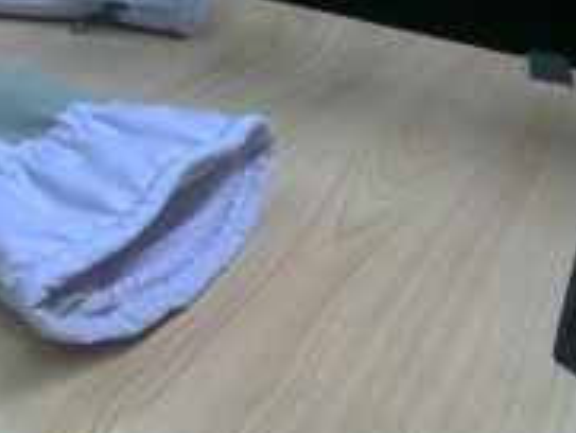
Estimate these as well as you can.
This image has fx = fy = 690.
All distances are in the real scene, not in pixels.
Distance from pixel (116, 195) to pixel (87, 214)? Round it. -> roughly 1 cm
Compare the depth of pixel (97, 386) and pixel (561, 202). Which is farther? -> That's pixel (561, 202).
distance camera pixel (485, 418)
Round it. -> Estimated at 18 cm.
